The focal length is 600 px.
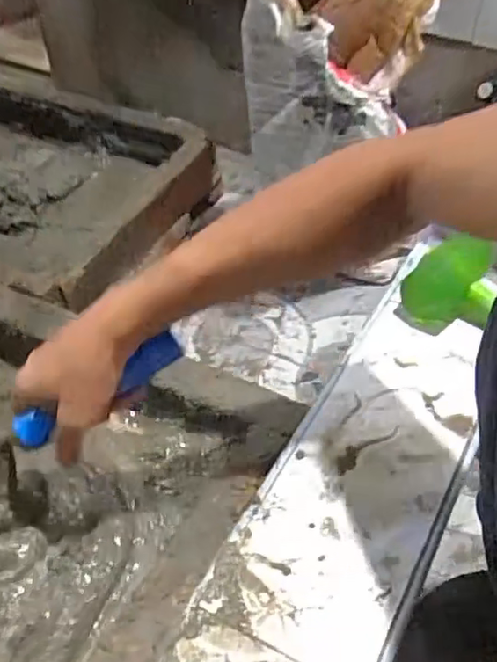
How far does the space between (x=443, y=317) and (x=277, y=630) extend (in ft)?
1.26

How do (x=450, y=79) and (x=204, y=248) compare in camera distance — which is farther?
(x=450, y=79)

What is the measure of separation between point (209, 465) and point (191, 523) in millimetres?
90

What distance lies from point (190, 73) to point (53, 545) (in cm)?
95.3

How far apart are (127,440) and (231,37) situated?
760 millimetres

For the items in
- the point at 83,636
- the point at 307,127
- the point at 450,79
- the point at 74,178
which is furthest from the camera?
the point at 74,178

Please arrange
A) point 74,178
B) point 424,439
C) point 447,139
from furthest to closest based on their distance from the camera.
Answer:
1. point 74,178
2. point 424,439
3. point 447,139

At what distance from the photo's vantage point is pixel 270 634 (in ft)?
1.37

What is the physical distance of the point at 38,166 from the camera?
107.7cm

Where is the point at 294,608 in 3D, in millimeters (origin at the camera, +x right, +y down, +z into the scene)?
(36, 218, 432)

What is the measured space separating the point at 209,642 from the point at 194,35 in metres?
1.00

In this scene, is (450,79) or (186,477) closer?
(186,477)

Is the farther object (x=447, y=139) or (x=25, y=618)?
(x=25, y=618)

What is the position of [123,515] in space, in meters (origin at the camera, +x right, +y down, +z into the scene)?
(-0.120, 0.182, 0.560)

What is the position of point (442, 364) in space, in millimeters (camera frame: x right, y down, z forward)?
(203, 40, 613)

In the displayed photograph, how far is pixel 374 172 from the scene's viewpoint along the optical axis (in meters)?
0.42

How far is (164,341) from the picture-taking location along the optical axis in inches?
19.47

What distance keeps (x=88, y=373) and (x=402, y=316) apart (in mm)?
357

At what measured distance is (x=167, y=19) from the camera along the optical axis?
109.1 cm

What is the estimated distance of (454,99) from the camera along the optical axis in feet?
3.18

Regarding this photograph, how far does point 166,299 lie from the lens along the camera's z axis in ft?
1.45

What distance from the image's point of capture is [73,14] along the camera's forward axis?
1.13m

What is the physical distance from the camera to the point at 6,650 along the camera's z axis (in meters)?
0.45
